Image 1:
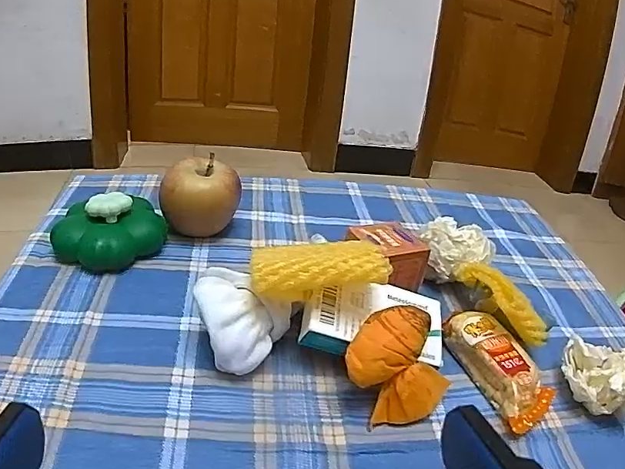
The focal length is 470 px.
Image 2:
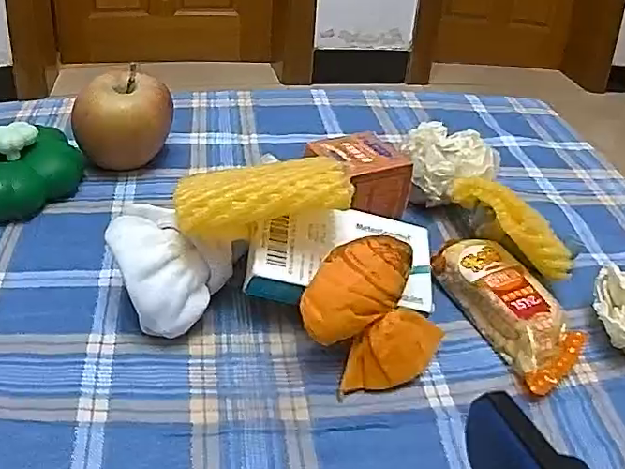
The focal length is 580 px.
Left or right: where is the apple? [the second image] left
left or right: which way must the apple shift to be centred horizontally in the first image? right
